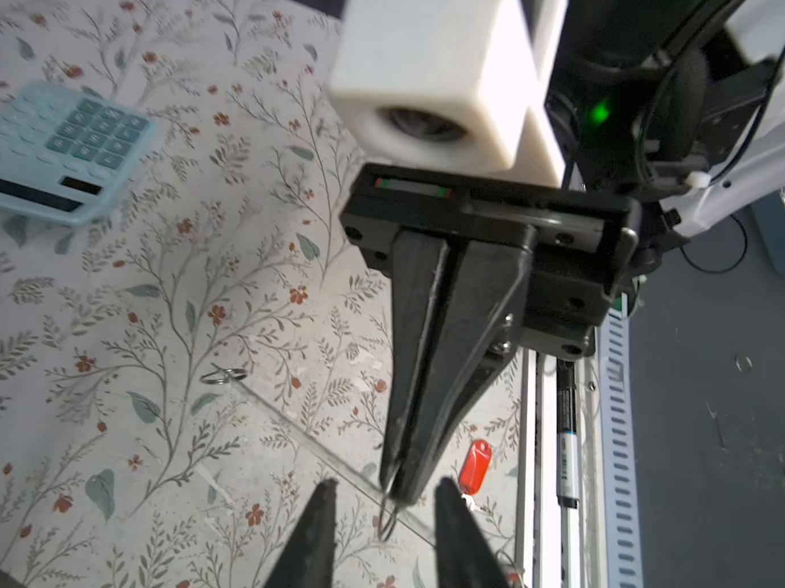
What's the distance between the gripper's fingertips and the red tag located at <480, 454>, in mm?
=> 312
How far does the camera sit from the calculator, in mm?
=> 344
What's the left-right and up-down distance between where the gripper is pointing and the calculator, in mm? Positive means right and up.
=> -290, +27
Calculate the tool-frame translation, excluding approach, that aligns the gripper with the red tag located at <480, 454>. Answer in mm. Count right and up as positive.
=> +97, -219
